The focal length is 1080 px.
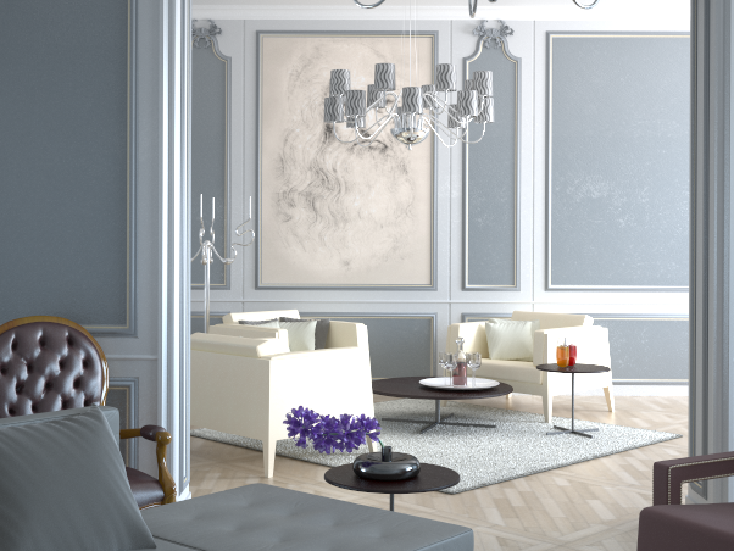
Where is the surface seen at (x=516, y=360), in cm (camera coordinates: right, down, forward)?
(98, 56, 715)

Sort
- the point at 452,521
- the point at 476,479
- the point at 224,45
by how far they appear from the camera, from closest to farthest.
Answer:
1. the point at 452,521
2. the point at 476,479
3. the point at 224,45

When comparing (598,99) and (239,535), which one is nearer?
(239,535)

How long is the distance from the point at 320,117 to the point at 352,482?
188 inches

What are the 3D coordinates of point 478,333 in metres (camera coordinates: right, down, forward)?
(0.74, 0.38, 7.16)

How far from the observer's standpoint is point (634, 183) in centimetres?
767

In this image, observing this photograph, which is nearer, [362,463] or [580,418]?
[362,463]

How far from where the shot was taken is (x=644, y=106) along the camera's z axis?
7.65m

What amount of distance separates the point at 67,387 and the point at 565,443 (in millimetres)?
3008

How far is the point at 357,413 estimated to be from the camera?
5.45 metres

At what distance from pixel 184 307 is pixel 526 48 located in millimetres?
4239

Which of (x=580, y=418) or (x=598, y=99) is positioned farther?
(x=598, y=99)

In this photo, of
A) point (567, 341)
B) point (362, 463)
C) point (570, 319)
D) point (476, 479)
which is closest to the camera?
point (362, 463)

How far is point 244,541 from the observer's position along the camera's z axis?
8.74 ft

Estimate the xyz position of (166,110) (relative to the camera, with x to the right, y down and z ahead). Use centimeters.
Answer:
(-75, -62, 402)

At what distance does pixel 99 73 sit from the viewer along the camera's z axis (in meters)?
4.01

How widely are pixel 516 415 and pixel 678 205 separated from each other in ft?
6.79

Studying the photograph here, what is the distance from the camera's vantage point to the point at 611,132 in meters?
7.66

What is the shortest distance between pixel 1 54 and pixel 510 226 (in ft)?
14.5

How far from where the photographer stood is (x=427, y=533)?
2.75 metres

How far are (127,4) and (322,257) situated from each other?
3.83m

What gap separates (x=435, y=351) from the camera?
7700 mm

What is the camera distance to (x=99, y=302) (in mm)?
4036
